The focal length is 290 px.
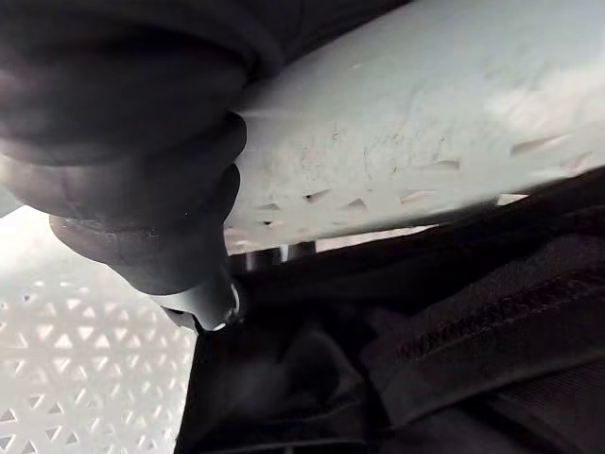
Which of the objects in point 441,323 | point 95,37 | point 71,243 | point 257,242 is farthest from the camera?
point 257,242

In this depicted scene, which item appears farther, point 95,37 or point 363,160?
point 363,160

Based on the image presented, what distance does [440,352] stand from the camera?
93mm

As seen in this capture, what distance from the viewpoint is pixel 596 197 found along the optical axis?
83mm

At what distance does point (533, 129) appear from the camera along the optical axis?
68mm

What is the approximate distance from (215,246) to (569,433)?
107 millimetres

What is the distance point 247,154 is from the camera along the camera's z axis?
76mm

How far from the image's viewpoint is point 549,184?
84mm

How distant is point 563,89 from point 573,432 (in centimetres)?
8.7

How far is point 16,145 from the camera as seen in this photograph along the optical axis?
0.036 m

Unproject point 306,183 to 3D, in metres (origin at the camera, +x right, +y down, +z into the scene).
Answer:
(0.004, -0.016, 0.084)

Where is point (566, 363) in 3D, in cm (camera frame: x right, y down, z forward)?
(7.2, 3.3, 7.4)

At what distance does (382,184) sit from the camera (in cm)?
8.3

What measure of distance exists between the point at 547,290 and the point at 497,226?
2.3 cm

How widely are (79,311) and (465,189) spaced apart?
0.172m

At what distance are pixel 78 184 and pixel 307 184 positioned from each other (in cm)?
5.5

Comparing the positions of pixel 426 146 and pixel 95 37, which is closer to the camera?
pixel 95 37

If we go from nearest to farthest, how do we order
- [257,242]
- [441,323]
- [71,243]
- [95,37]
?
[95,37]
[71,243]
[441,323]
[257,242]

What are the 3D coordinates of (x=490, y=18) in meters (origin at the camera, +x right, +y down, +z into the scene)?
(0.035, -0.039, 0.051)

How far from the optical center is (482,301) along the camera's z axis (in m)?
0.093

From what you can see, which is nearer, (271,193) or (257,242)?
(271,193)

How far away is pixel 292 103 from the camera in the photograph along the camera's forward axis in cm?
6.3
